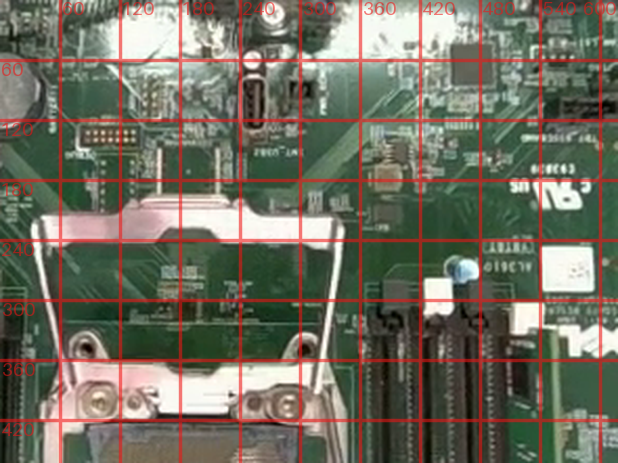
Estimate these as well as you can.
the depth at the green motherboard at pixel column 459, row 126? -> 8.7 inches
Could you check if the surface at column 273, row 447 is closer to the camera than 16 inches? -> yes
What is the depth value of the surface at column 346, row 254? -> 8.5 inches
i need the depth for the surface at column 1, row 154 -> 8.2 inches
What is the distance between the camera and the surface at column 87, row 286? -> 8.2 inches
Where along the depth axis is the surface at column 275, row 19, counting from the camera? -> 8.5 inches
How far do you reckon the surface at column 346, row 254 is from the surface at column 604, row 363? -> 2.7 inches
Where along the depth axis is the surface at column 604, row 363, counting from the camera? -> 8.7 inches
